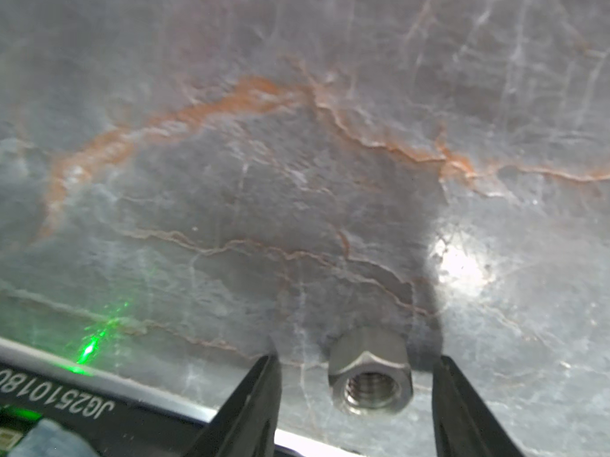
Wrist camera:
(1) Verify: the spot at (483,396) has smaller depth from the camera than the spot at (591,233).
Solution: No.
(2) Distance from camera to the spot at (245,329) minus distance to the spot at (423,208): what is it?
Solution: 0.026 m.
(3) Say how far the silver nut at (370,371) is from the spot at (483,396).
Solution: 0.049 m.
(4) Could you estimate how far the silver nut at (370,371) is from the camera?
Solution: 0.086 m.
